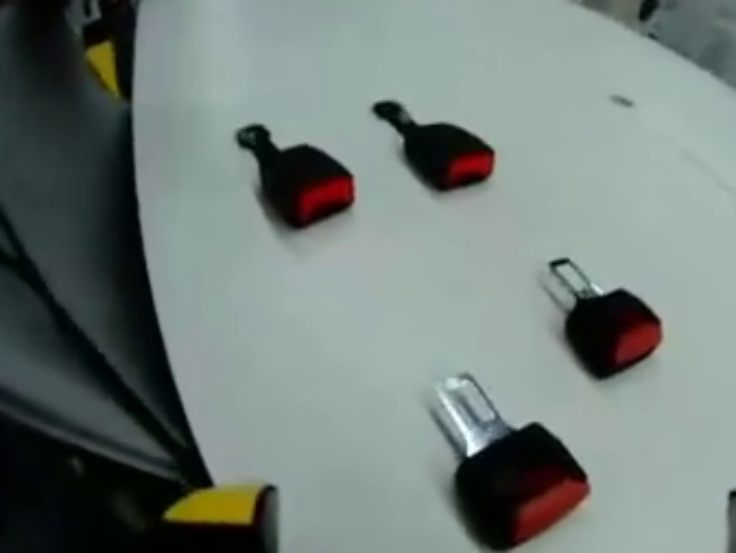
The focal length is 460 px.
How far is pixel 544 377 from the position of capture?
24.6cm

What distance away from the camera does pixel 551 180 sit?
38.9 cm

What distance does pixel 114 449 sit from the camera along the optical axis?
0.584ft

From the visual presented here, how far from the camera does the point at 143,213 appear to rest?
13.02 inches

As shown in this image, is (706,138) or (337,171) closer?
(337,171)

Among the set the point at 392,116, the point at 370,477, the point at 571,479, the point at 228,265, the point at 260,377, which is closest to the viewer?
the point at 571,479

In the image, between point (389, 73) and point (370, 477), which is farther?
point (389, 73)

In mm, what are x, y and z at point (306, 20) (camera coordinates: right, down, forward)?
(-125, -425, 694)

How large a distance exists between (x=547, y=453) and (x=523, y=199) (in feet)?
0.770

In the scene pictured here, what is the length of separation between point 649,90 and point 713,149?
189 mm

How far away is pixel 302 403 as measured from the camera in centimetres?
23.2

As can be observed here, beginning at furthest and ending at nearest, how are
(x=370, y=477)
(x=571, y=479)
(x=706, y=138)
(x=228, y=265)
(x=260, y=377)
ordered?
(x=706, y=138) → (x=228, y=265) → (x=260, y=377) → (x=370, y=477) → (x=571, y=479)

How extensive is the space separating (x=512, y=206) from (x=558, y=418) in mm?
188

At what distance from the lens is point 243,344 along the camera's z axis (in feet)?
0.836

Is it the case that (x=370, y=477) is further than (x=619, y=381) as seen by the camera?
No

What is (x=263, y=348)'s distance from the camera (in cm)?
25.4

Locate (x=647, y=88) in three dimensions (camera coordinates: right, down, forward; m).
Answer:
(0.459, -0.335, 0.639)

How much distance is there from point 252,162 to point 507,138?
0.249 meters

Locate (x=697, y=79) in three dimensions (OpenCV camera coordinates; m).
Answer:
(0.715, -0.468, 0.781)

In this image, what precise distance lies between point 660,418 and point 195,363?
272 mm

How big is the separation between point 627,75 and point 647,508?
0.760m

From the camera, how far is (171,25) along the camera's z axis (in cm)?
69.6

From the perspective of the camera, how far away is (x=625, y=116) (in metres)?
0.528
